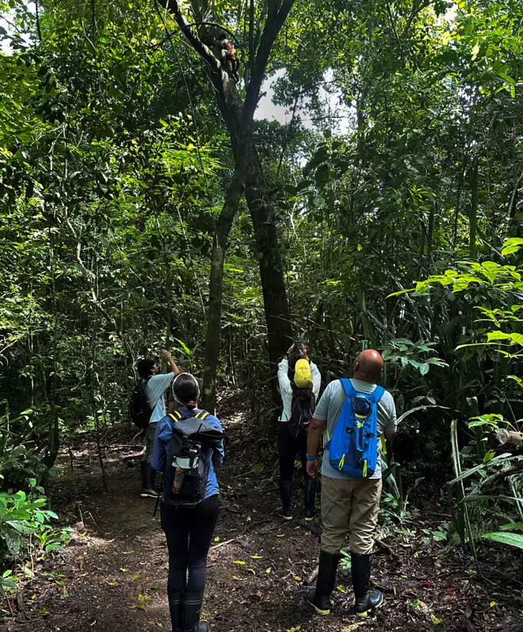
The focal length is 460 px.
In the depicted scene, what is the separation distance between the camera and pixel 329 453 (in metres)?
3.28

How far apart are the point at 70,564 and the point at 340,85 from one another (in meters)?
8.02

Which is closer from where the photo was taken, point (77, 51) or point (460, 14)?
point (77, 51)

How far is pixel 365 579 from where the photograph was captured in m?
3.24

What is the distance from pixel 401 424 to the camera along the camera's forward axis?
4.99 meters

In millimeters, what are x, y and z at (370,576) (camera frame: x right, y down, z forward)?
(881, 2099, 3664)

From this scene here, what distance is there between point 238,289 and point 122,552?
196 inches

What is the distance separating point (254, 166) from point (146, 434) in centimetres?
396

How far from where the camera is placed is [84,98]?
185 inches

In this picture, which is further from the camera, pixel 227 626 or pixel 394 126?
pixel 394 126

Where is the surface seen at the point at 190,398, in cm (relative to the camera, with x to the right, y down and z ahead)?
(-49, 57, 313)

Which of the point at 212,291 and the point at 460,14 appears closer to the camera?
the point at 212,291

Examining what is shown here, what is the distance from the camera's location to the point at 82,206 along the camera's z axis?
231 inches

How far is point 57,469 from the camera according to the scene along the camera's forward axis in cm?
499

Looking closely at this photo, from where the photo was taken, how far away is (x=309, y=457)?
3547 millimetres

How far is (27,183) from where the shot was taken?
470 centimetres

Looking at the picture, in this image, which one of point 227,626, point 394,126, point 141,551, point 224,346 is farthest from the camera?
point 224,346

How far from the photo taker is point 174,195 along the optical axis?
20.4ft

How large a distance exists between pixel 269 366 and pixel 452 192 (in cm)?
379

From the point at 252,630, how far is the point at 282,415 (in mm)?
2128

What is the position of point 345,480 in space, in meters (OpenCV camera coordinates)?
(0.60, 1.17, 3.25)

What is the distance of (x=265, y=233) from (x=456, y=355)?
2.98m

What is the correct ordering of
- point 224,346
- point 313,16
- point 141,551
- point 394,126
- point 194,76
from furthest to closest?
point 224,346, point 313,16, point 194,76, point 394,126, point 141,551
